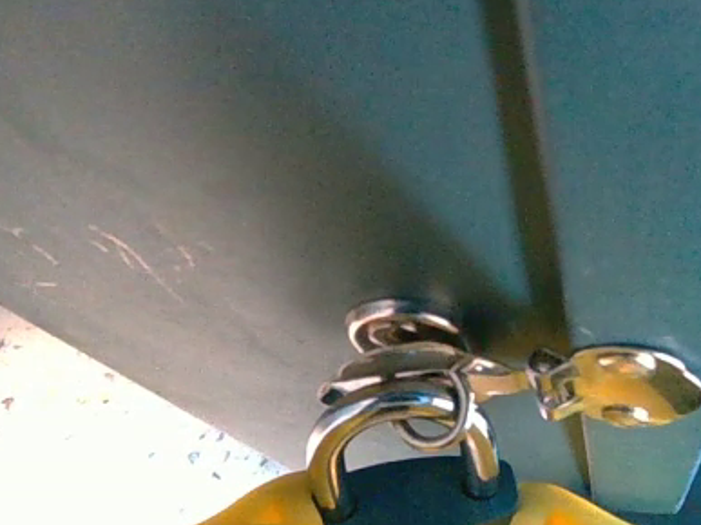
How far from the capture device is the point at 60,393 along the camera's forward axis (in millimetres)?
126

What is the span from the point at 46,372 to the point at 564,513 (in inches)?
3.45

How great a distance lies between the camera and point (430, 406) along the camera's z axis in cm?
7.6

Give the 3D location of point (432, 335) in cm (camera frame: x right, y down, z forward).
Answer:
(0.9, 0.8, 7.9)

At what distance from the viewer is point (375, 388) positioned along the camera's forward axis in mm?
77

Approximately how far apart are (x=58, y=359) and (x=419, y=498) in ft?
0.234

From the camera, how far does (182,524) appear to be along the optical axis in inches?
6.42

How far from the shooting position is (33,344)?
11.9cm

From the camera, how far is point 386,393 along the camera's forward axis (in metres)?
0.076

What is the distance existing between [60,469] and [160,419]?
0.97 inches

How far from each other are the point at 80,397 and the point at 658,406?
0.099 metres

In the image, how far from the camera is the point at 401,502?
82 mm

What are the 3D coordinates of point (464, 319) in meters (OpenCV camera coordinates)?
(0.012, 0.006, 0.076)

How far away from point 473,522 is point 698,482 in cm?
61.6

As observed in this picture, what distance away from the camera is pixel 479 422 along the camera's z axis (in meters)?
0.080

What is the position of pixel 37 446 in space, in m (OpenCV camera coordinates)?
(-0.053, 0.031, 0.123)

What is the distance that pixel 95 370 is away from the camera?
132 mm
